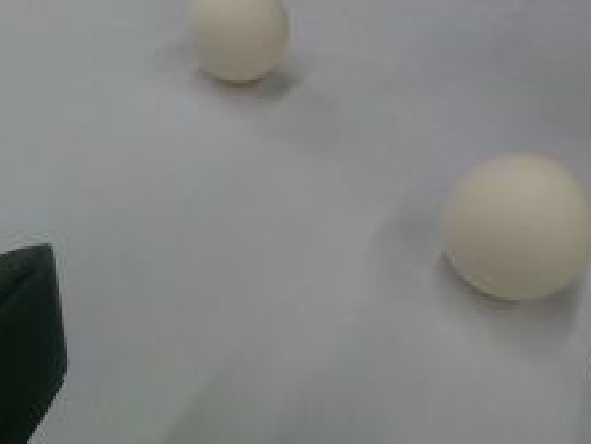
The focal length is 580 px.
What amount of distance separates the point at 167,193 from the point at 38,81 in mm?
85

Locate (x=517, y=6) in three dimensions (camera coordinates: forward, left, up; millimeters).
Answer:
(316, -119, 115)

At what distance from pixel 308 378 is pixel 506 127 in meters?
0.143

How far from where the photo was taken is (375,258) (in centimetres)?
17.7

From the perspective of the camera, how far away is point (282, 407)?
0.458 feet

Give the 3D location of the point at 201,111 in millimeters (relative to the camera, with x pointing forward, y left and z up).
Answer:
(222, 36, 42)

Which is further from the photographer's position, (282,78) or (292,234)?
(282,78)

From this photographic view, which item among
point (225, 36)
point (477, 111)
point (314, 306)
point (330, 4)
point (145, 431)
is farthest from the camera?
point (330, 4)

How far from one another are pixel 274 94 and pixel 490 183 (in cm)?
10.9

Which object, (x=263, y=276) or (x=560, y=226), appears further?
(x=263, y=276)

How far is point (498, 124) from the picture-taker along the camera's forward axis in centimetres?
23.5

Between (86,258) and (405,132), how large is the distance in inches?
4.98

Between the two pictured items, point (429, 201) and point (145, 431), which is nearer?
point (145, 431)

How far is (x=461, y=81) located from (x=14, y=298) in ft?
0.737

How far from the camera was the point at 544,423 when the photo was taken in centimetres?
14.4

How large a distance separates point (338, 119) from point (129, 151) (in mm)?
80

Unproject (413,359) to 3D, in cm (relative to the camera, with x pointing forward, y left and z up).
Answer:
(15.3, -3.1, -3.6)

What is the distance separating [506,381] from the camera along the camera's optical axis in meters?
0.152

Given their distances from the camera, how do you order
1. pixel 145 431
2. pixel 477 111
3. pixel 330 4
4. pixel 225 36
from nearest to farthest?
pixel 145 431 → pixel 225 36 → pixel 477 111 → pixel 330 4

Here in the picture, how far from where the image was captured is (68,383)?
0.453 feet

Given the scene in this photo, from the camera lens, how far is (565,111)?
0.248m

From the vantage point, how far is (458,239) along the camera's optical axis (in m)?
0.157

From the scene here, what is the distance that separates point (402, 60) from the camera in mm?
263
